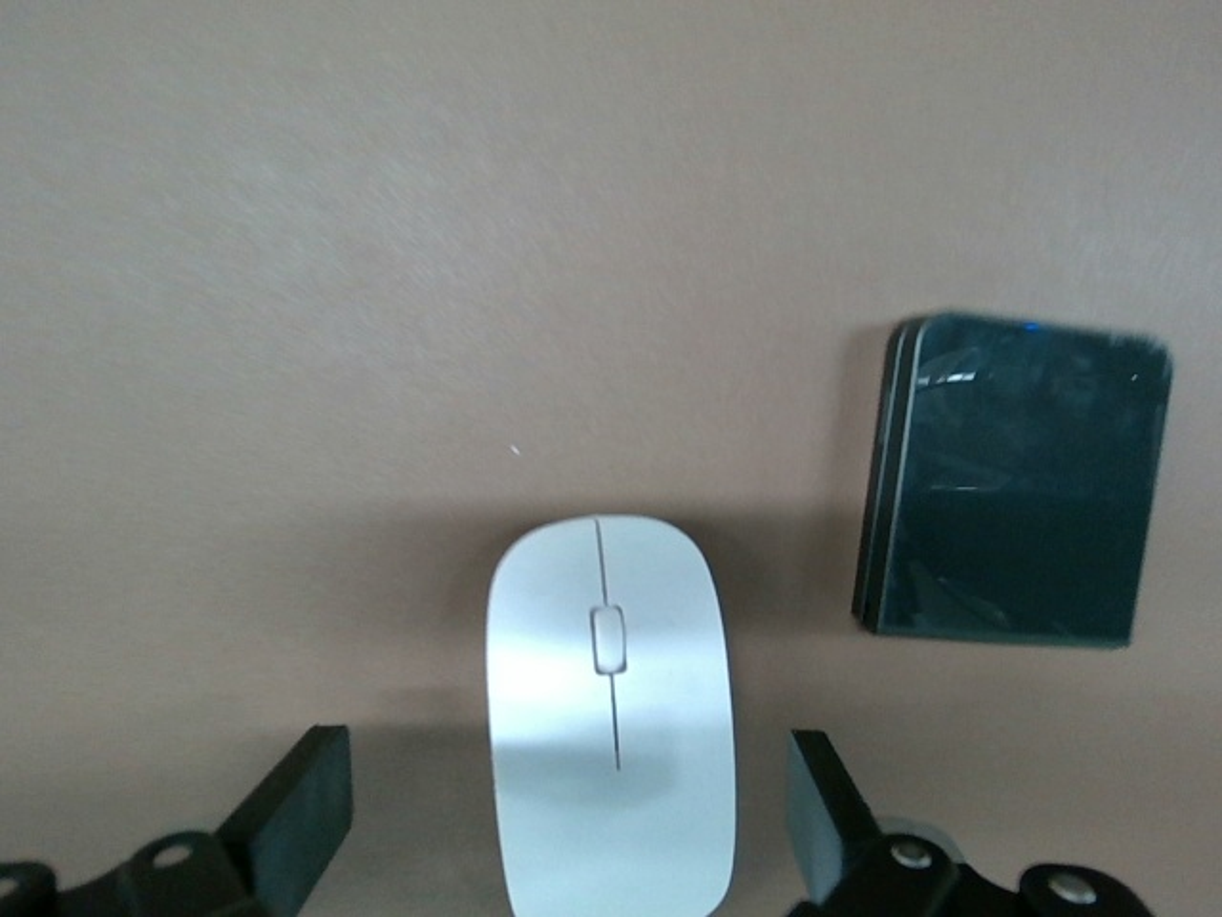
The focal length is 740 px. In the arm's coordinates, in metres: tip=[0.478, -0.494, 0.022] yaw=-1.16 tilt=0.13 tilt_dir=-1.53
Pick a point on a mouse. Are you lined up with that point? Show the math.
Mouse: at (608, 663)
Spot straight below the gripper: (570, 746)
Error right in the image ≈ 0.009 m
Error up in the image ≈ 0.019 m
Image right, in the arm's axes = (cos(yaw), sin(yaw)) = (cos(-1.16), sin(-1.16)) = (0.399, -0.917)
Image up, in the arm's axes = (-sin(yaw), cos(yaw)) = (0.917, 0.399)
Move = error right × image right + error up × image up = 0.009 × (0.399, -0.917) + 0.019 × (0.917, 0.399) = (0.021, -0.001) m
Target = tip + move = (0.478, -0.494) + (0.021, -0.001) = (0.499, -0.495) m
Length of the move = √(0.021² + (-0.001)²) = 0.021 m
Lined up (within 0.02 m)? 0.021 ≥ 0.02, so no
